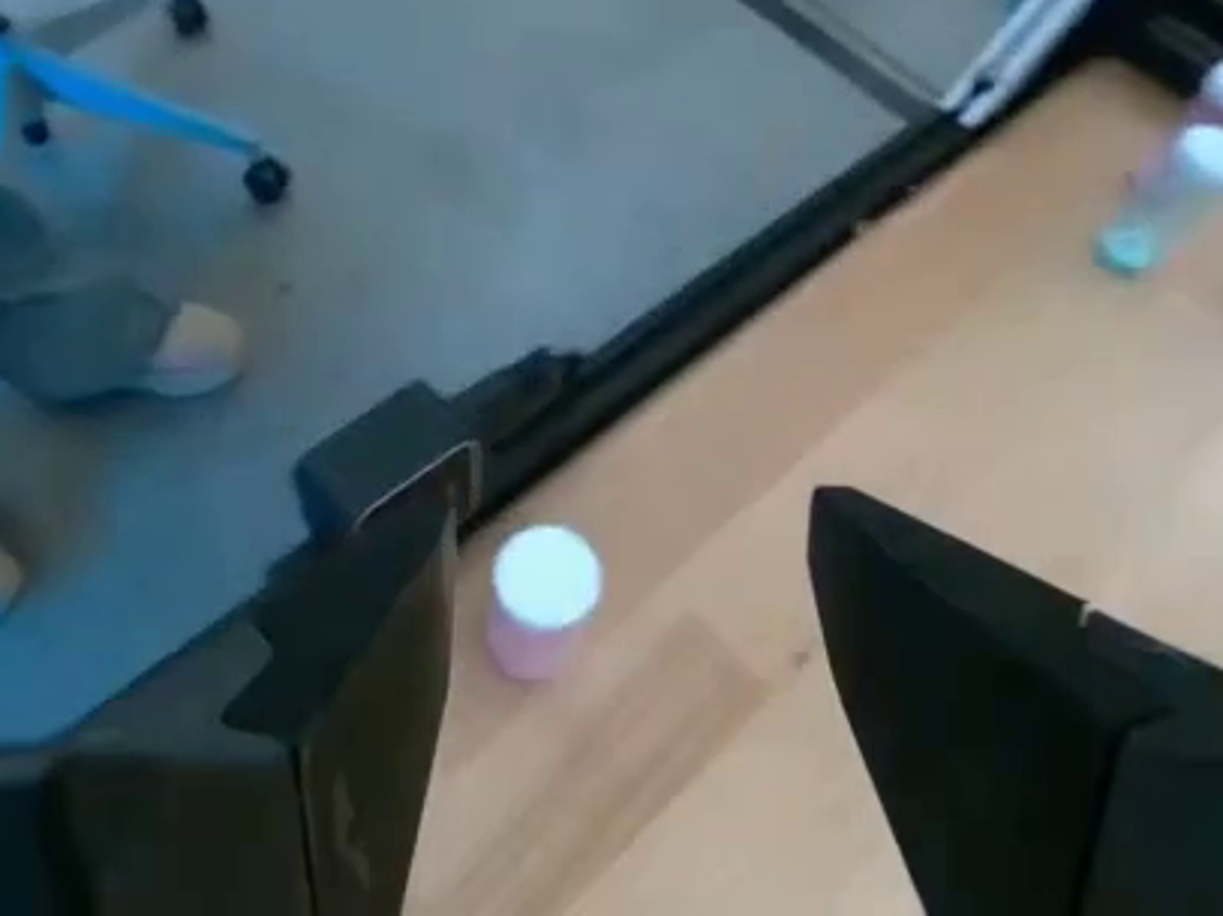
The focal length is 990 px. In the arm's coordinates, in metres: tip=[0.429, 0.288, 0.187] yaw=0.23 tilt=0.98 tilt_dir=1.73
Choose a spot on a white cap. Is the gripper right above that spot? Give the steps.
White cap: pixel (545, 560)
Where the gripper would land: (524, 852)
Offset right in the image ≈ -0.001 m
Offset up in the image ≈ 0.057 m
Image right, in the arm's axes = (cos(yaw), sin(yaw)) = (cos(0.23), sin(0.23)) = (0.974, 0.228)
Image up, in the arm's axes = (-sin(yaw), cos(yaw)) = (-0.228, 0.974)
Move = offset right × image right + offset up × image up = -0.001 × (0.974, 0.228) + 0.057 × (-0.228, 0.974) = (-0.014, 0.055) m
New position = tip + move = (0.429, 0.288) + (-0.014, 0.055) = (0.415, 0.343) m
Distance to move = √((-0.014)² + 0.055²) = 0.057 m
Lined up (within 0.02 m)? 0.057 ≥ 0.02, so no
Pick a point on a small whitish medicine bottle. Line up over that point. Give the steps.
Small whitish medicine bottle: pixel (1212, 163)
Where the gripper would land: (524, 852)
Offset right in the image ≈ 0.241 m
Offset up in the image ≈ 0.220 m
Image right, in the arm's axes = (cos(yaw), sin(yaw)) = (cos(0.23), sin(0.23)) = (0.974, 0.228)
Image up, in the arm's axes = (-sin(yaw), cos(yaw)) = (-0.228, 0.974)
Move = offset right × image right + offset up × image up = 0.241 × (0.974, 0.228) + 0.220 × (-0.228, 0.974) = (0.185, 0.269) m
New position = tip + move = (0.429, 0.288) + (0.185, 0.269) = (0.614, 0.557) m
Distance to move = √(0.185² + 0.269²) = 0.326 m
Already lined up (within 0.02 m)? 0.326 ≥ 0.02, so no
